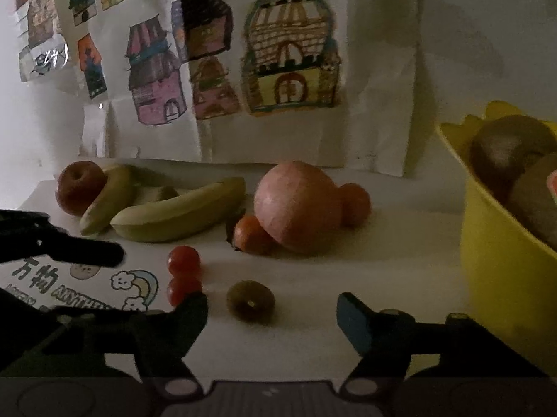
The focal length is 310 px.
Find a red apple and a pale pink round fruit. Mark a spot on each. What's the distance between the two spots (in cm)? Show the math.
Red apple: pixel (81, 182), depth ≈ 29.4 cm
Pale pink round fruit: pixel (297, 201), depth ≈ 19.6 cm
Difference across the image ≈ 23.2 cm
Depth difference = 29.4 − 19.6 = 9.8 cm
Total distance = √(difference across the image² + depth difference²) = √(23.2² + 9.8²) = 25.2 cm
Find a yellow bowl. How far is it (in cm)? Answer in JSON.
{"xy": [528, 294], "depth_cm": 8.7}
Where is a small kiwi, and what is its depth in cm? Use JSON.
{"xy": [507, 145], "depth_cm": 11.8}
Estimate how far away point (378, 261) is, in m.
0.211
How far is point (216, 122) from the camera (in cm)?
26.7
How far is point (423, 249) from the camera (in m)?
0.211
